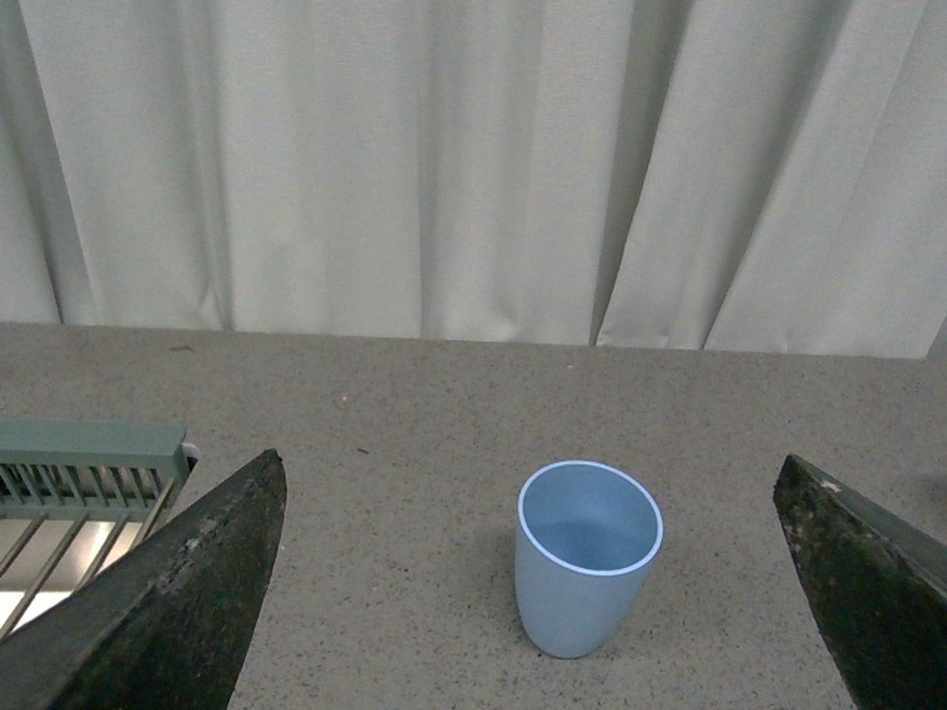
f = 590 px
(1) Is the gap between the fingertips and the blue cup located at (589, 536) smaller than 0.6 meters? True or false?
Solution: true
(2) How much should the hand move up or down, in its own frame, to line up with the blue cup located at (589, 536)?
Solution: down: 0.212 meters
